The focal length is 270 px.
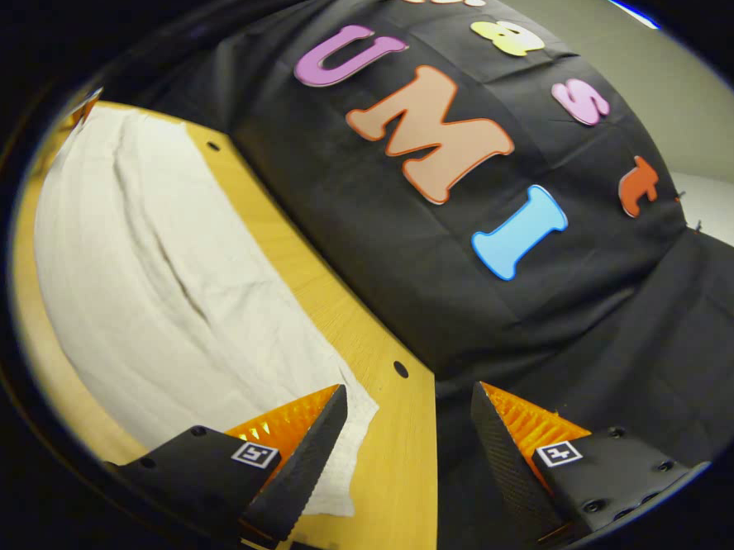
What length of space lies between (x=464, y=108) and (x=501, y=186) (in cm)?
24.3

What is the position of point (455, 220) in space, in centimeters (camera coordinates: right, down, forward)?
(20.9, -15.2, 59.9)

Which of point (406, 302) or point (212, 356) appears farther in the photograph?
point (406, 302)

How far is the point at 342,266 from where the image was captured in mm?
723

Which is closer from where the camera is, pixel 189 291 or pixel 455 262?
pixel 189 291

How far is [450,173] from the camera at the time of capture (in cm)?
56.0

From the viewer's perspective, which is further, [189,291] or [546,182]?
[546,182]

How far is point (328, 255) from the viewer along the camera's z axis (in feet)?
2.39

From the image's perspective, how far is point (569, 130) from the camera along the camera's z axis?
45.2cm

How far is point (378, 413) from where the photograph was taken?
42.3cm

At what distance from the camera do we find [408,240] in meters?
0.64

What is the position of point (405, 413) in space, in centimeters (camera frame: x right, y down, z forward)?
(6.8, 32.8, 48.0)

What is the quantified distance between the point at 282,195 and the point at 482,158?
54.2 centimetres

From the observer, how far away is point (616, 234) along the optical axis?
1.773 ft

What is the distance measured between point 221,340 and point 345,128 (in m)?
0.59

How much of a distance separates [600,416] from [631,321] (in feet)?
1.23

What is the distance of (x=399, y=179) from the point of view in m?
0.60
